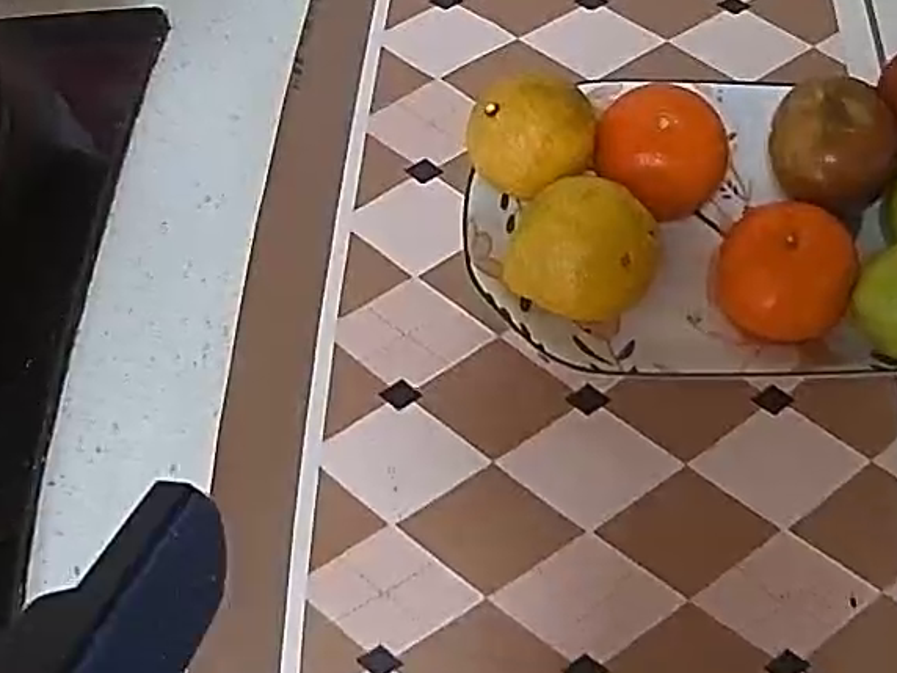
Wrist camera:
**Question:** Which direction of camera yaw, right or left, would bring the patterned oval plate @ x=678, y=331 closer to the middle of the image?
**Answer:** right

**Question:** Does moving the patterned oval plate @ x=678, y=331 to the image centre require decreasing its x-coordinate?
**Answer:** yes

